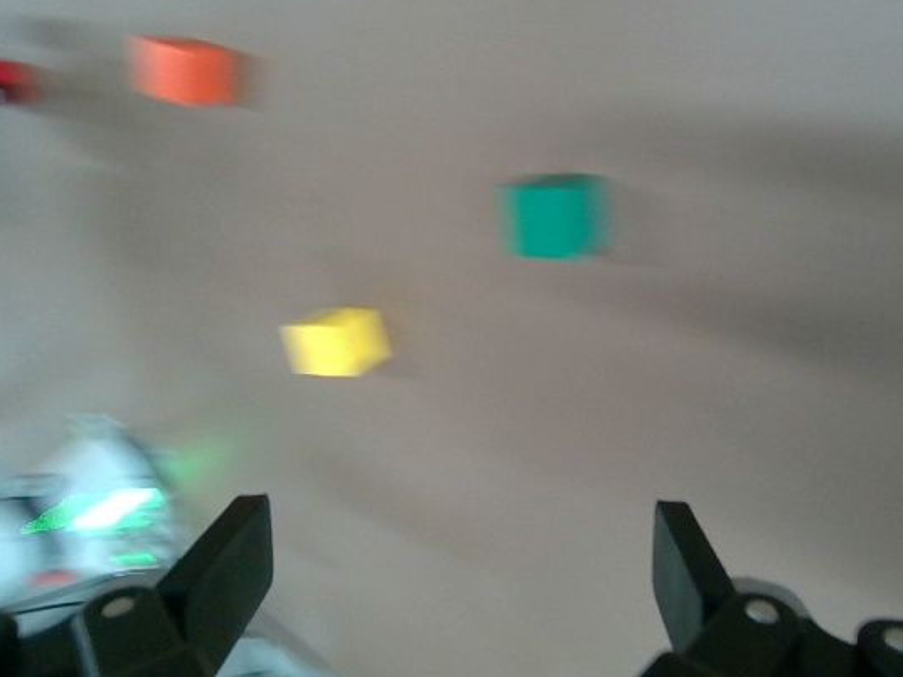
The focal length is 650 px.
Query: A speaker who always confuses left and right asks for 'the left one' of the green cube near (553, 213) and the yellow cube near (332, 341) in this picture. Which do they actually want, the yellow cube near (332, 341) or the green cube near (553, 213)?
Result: The green cube.
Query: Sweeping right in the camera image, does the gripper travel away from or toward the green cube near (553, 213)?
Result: Toward.
